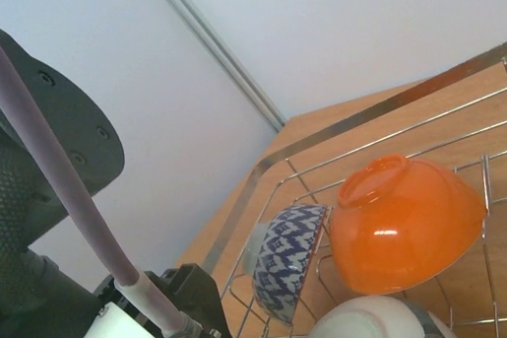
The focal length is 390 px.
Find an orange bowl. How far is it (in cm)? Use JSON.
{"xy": [408, 216], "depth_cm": 23.6}
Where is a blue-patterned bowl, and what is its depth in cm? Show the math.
Position in the image: (281, 264)
Opposite edges: (262, 307), (295, 205)
Size in pixels = sqrt((295 - 262)^2 + (307 - 205)^2) = 107 px
Actual size: about 8.9 cm
Distance = focal length * actual size / size in pixels = 390 * 8.9 / 107 = 32.4 cm
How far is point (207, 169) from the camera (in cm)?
80.1
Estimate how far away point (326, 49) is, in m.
0.659
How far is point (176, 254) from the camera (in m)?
0.767
